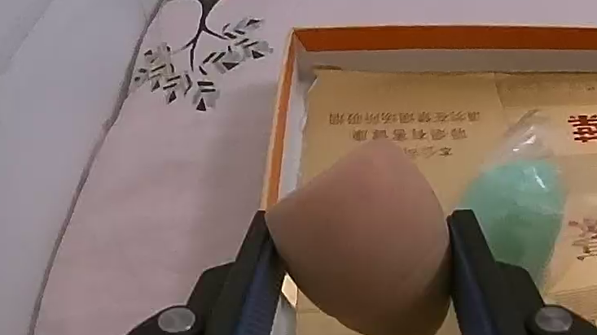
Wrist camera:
The breadth of the tan makeup sponge @ x=361, y=237 is about 34 mm.
